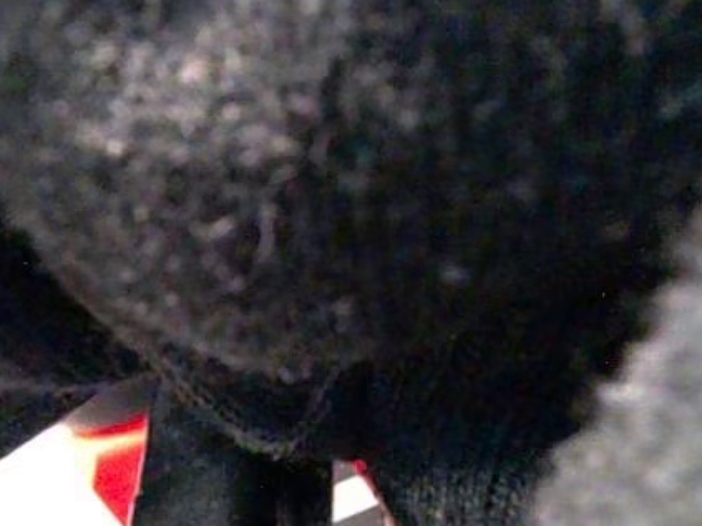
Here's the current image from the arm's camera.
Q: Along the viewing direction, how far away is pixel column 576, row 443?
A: 52 millimeters
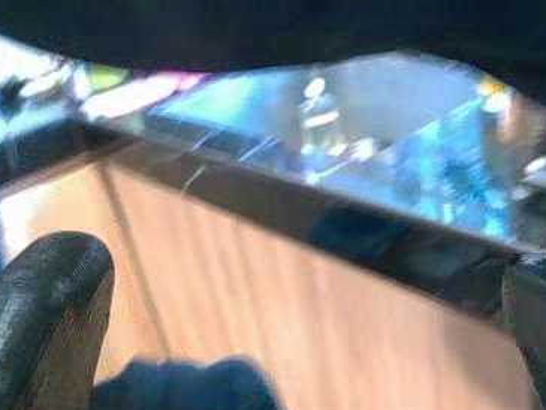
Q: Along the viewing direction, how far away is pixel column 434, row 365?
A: 594 millimeters
